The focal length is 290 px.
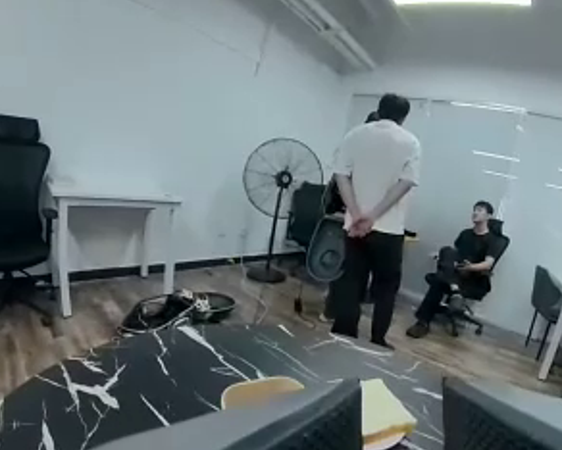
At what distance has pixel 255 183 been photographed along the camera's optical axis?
115.79 inches

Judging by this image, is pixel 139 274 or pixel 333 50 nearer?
pixel 139 274

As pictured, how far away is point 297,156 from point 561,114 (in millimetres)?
2873

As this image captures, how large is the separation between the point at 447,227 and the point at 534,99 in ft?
5.830

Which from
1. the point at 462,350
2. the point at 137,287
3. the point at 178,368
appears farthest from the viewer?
the point at 137,287

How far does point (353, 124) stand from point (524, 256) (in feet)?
8.809

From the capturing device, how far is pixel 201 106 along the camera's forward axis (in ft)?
8.810

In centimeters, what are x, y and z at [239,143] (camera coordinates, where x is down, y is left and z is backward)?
(-82.1, 43.7, -306.1)

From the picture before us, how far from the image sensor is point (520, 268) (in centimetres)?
223.8

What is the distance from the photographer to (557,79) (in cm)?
197.8

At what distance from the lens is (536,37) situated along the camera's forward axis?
210.2 cm

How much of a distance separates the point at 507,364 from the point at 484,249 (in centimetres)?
104.5

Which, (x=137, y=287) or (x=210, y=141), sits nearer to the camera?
(x=137, y=287)

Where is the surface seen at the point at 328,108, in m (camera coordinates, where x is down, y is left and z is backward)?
(-1.568, -0.559, -3.792)

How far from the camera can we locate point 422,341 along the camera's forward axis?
201.9 centimetres

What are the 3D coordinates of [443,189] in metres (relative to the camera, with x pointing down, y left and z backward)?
(-0.425, -1.747, -2.834)

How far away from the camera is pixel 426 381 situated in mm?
460

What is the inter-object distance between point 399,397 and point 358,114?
3732 mm

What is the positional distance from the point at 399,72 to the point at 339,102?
3.015 feet

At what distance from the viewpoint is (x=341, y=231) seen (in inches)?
76.53

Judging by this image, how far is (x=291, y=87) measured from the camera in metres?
3.297

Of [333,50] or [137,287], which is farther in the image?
[333,50]

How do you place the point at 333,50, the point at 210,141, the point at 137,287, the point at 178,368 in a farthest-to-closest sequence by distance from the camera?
the point at 333,50 > the point at 210,141 > the point at 137,287 > the point at 178,368
